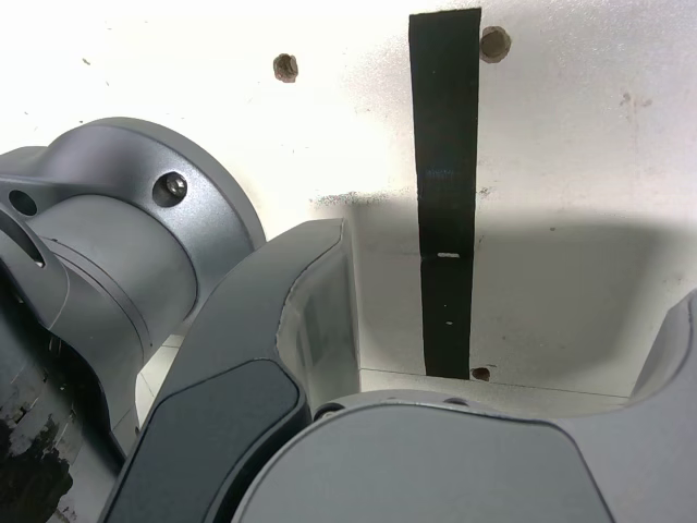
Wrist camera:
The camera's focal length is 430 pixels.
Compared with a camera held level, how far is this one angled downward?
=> 53 deg.
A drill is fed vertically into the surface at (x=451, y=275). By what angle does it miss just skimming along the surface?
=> 90 deg.
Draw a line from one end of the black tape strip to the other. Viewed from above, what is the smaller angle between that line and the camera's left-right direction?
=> 82 deg.
